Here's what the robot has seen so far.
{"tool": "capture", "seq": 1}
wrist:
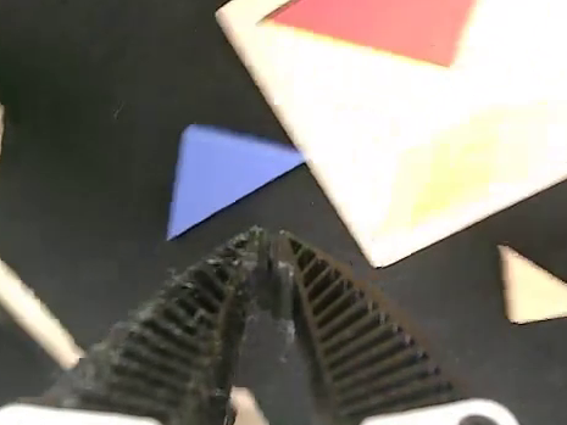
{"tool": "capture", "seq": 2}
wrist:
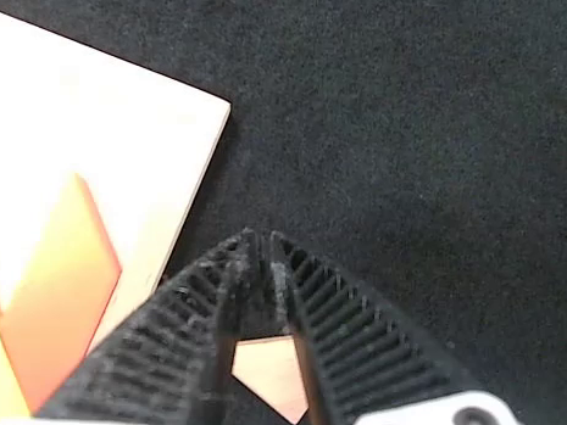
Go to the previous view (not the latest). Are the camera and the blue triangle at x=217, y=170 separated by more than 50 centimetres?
No.
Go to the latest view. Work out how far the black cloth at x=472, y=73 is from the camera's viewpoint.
18.9 centimetres.
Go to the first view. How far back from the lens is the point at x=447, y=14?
18.7 centimetres.
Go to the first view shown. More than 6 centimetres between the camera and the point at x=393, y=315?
Yes.
